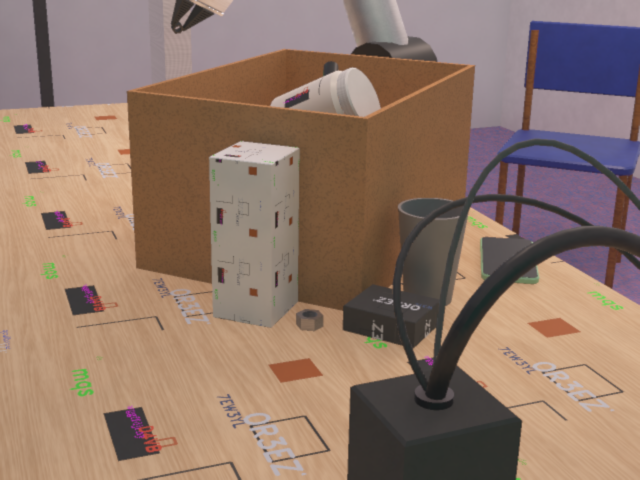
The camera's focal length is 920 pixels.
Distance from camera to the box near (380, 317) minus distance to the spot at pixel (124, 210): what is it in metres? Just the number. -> -0.40
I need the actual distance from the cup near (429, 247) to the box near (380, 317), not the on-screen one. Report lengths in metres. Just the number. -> 0.11
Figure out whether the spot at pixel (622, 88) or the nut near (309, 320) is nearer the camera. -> nut near (309, 320)
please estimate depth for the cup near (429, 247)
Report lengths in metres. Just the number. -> 1.00
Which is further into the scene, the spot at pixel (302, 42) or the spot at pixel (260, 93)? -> spot at pixel (302, 42)
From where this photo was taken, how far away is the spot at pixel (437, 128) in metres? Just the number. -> 1.17
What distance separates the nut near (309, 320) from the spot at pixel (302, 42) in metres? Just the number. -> 4.04
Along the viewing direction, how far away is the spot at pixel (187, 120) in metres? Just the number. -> 1.03
